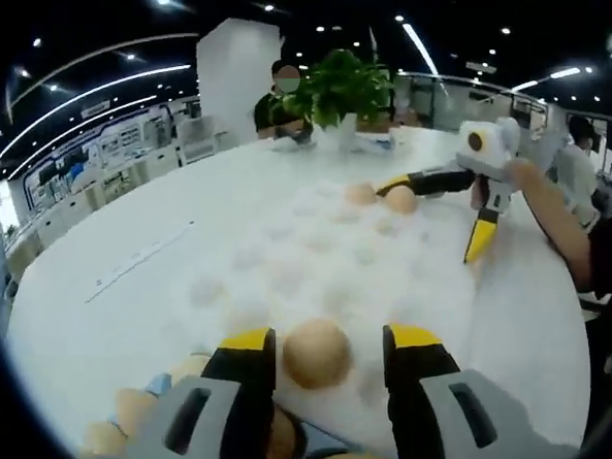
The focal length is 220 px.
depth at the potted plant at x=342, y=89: 49.9 cm
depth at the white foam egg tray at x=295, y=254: 20.5 cm
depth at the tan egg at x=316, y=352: 9.3 cm
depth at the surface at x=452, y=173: 23.6 cm
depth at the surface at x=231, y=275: 18.5 cm
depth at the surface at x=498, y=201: 16.0 cm
